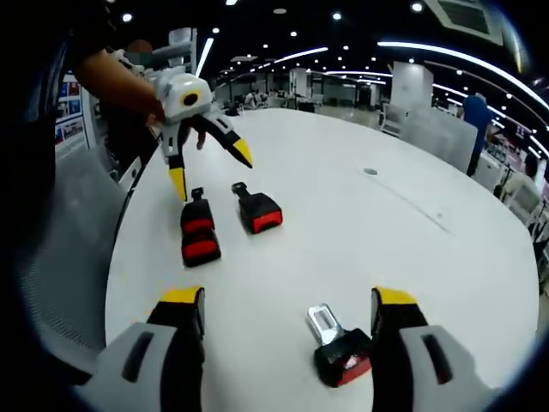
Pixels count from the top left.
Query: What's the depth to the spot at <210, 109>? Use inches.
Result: The spot at <210, 109> sits about 9.7 inches away.
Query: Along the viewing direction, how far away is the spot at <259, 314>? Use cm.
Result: I'd say 16.4 centimetres.
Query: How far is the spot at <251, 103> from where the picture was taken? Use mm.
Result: 4919 millimetres, roughly.
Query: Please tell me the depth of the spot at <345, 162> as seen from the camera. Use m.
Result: About 0.466 metres from the camera.
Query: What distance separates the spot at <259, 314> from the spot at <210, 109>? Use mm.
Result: That's roughly 297 millimetres.
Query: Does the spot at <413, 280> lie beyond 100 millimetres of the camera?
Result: yep
